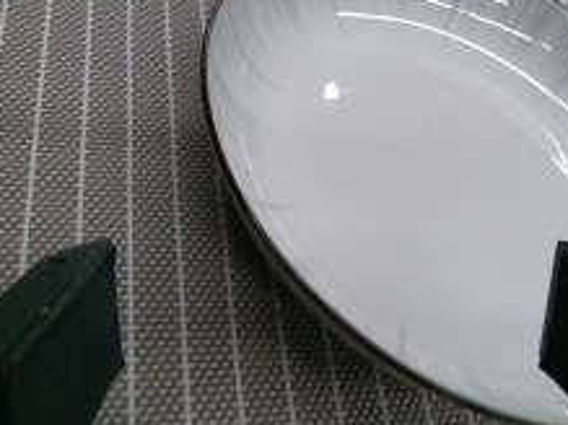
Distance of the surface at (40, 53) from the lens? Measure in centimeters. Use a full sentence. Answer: Along the camera's viewing axis, the surface at (40, 53) is 17.4 centimeters out.
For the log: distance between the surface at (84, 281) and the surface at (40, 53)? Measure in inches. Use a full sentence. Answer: The vector from the surface at (84, 281) to the surface at (40, 53) has a length of 4.7 inches.
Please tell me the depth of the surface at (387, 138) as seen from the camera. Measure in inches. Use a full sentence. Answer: The distance between the lens and the surface at (387, 138) is 7.8 inches.
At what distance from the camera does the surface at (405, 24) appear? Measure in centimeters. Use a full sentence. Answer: In this image, the depth of the surface at (405, 24) is roughly 22.1 centimeters.
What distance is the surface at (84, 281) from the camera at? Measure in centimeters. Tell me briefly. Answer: The depth of the surface at (84, 281) is 7.9 centimeters.
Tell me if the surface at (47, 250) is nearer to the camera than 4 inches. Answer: no
